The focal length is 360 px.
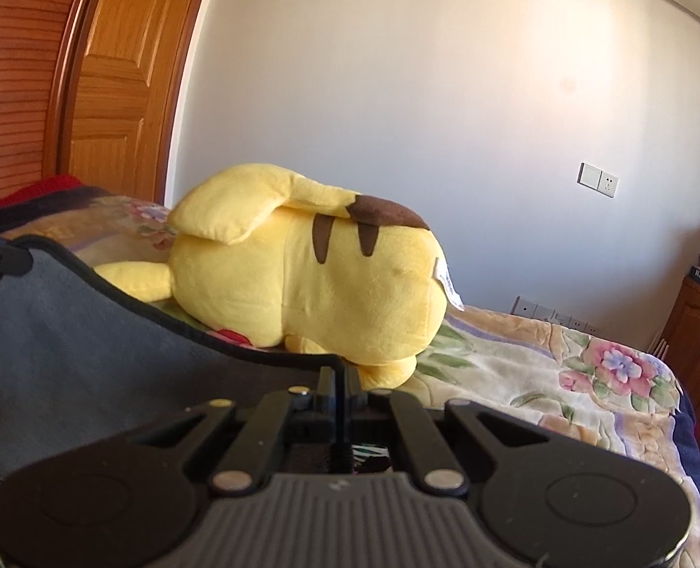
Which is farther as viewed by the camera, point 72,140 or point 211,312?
point 72,140

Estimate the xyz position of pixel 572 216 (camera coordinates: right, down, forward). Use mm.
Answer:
(854, -263, 1179)

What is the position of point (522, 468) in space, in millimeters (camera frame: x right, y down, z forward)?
(32, 34, 55)

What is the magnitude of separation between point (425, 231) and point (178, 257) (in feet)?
1.047

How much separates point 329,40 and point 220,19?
62.0cm

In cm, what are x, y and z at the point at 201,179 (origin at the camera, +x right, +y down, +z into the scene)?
(-73.4, -52.4, 163.0)

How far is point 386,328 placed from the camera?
0.400 metres

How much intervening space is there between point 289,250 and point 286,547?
16.02 inches

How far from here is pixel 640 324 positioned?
46.24 inches

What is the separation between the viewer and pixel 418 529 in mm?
44

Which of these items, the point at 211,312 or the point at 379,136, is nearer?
the point at 211,312

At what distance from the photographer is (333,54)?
1.265 meters

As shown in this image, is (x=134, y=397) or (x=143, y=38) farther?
(x=143, y=38)

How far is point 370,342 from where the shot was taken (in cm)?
41.0

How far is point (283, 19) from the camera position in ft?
4.135

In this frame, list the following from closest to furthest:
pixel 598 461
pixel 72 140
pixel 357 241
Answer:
1. pixel 598 461
2. pixel 357 241
3. pixel 72 140

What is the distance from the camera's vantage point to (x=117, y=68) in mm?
1061

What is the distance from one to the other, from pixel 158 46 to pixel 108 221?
1175 mm

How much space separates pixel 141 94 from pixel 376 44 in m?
1.045

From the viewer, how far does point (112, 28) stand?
0.932 m

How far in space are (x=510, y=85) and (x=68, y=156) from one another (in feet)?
4.705

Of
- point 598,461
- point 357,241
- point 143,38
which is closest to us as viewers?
point 598,461

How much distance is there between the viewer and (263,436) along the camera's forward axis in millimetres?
69
